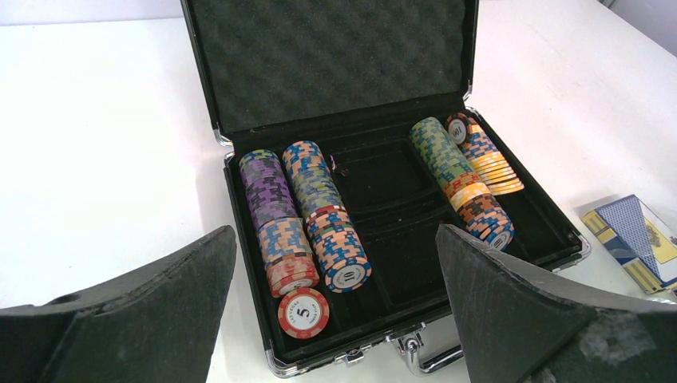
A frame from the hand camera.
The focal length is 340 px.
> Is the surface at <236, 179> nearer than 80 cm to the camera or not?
Yes.
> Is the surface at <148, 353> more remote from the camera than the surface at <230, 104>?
No.
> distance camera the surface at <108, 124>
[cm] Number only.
38.7
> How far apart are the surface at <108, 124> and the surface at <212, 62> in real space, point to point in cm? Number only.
16.9
